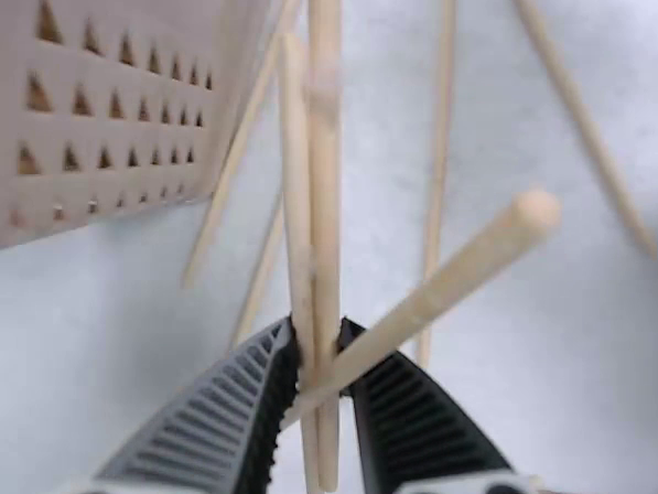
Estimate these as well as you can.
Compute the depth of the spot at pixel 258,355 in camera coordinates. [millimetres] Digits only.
116
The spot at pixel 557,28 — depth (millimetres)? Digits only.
199
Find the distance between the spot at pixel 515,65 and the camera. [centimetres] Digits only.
20.5
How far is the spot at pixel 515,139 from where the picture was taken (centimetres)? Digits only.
21.3
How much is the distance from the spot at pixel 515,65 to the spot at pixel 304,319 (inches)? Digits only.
5.8
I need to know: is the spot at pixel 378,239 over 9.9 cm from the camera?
yes
